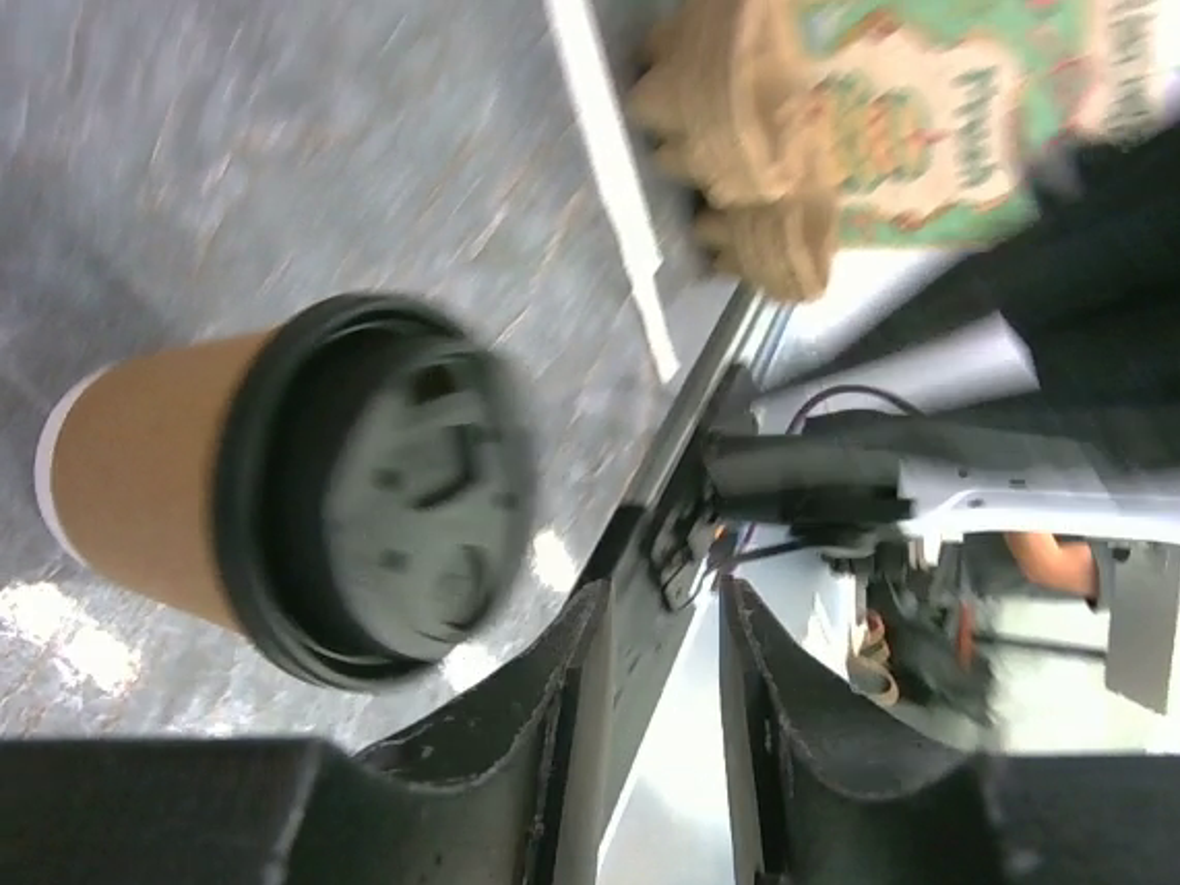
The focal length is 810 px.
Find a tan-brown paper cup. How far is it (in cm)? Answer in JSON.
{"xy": [311, 482], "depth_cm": 15.1}
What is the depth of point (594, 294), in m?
0.437
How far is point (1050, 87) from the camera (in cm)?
46.8
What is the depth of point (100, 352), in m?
0.210
